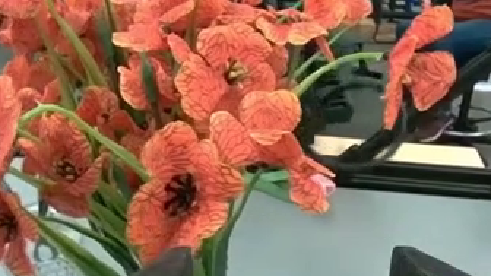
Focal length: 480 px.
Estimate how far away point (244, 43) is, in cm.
15.9
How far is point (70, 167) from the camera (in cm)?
15.2
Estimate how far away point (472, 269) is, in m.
0.50
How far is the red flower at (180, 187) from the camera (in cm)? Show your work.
True size ≈ 3.1 cm
Opposite edges: (129, 239), (217, 151)
Apparent size = √((217 - 129)² + (239 - 151)²) = 124 px
Distance from the camera = focal length × true size / apparent size = 480 × 3.1 / 124 = 12.0 cm
